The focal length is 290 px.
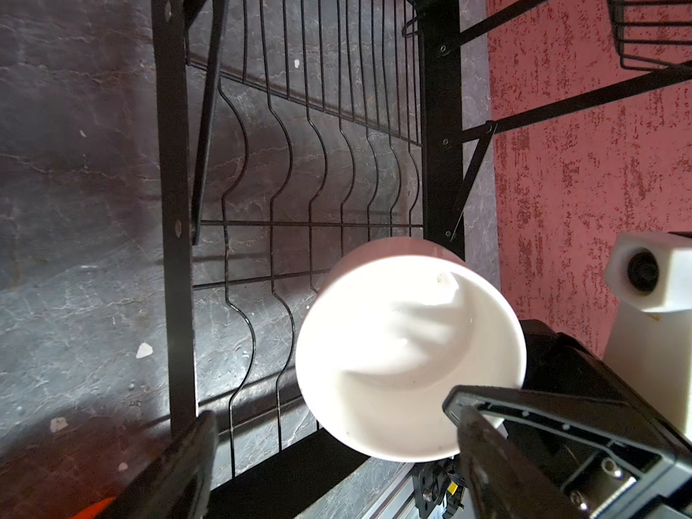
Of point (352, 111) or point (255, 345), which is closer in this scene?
point (255, 345)

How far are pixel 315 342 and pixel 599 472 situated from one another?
0.428ft

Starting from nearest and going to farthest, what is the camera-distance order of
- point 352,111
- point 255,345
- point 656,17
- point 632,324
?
point 632,324 → point 255,345 → point 352,111 → point 656,17

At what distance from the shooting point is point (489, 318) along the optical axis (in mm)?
147

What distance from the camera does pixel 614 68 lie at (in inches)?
18.88

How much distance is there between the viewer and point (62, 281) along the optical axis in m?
0.151

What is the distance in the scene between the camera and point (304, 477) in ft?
0.674

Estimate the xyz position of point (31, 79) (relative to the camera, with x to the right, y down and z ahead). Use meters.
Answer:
(-0.159, -0.085, 0.142)

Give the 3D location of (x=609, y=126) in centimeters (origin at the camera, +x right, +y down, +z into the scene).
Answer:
(43.6, -20.6, 49.7)

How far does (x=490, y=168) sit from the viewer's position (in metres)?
0.557

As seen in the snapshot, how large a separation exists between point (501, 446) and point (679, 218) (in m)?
0.615

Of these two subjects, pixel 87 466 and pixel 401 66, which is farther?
pixel 401 66

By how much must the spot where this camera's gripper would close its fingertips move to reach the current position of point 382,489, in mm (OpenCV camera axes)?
(45, 199, 248)

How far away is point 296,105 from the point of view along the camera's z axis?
25.0 centimetres

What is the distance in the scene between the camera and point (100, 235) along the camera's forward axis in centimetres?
16.2

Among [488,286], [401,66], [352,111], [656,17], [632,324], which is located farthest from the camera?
[656,17]

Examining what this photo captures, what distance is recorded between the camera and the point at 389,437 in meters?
0.162

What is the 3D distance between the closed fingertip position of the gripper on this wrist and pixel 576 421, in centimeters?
10.3

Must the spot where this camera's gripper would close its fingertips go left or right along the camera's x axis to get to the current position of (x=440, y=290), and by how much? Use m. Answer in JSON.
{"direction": "right", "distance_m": 0.055}

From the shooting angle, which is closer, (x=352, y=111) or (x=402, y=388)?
(x=402, y=388)

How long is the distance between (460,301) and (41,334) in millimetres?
220

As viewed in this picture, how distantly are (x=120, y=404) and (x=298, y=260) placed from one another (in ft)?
0.486

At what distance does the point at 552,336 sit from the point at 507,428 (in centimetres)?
7.2

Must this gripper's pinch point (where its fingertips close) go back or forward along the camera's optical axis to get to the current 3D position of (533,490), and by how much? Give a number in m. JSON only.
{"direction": "back", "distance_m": 0.030}

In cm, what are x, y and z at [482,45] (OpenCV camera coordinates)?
(24.1, -35.6, 52.5)

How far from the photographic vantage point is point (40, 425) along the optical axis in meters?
0.146

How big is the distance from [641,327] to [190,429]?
0.670ft
